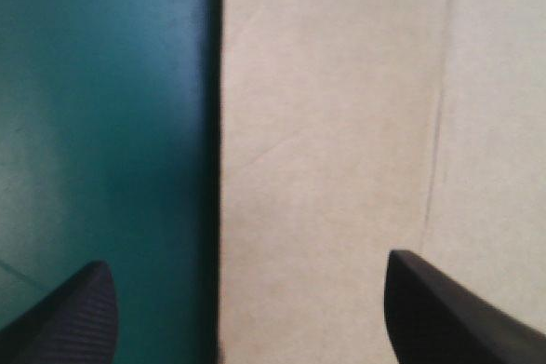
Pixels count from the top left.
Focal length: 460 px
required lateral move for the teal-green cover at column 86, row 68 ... left
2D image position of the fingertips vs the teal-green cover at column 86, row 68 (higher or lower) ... lower
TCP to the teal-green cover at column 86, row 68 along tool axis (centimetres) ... 7.9
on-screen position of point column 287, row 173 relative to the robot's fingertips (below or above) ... above
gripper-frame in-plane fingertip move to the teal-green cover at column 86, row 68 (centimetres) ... 6.2 left, 4.5 up
